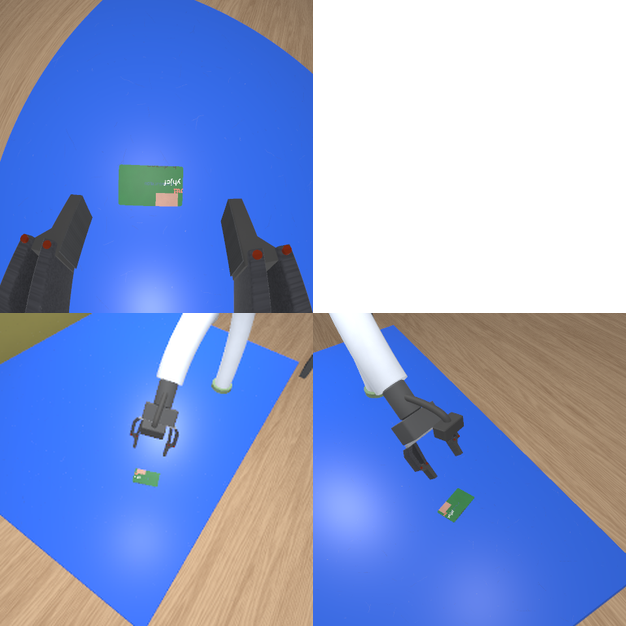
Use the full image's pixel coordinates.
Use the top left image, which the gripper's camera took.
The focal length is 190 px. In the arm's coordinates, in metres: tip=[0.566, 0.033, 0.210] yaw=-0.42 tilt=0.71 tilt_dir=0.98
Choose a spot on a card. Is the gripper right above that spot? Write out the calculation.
Card: at (150, 185)
Spot straight below the gripper: (149, 188)
Offset right in the picture ≈ 0.002 m
Offset up in the picture ≈ 0.004 m
Picture right, in the arm's axes = (cos(yaw), sin(yaw)) = (cos(-0.42), sin(-0.42)) = (0.913, -0.408)
Picture up, in the arm's axes = (-sin(yaw), cos(yaw)) = (0.408, 0.913)
Move = offset right * picture right + offset up * picture up = 0.002 * (0.913, -0.408) + 0.004 * (0.408, 0.913) = (0.003, 0.003) m
Goal = tip + move = (0.566, 0.033) + (0.003, 0.003) = (0.569, 0.036) m
Distance to move = sqrt(0.003^2 + 0.003^2) = 0.004 m
Lined up (within 0.02 m)? 0.004 < 0.02, so yes
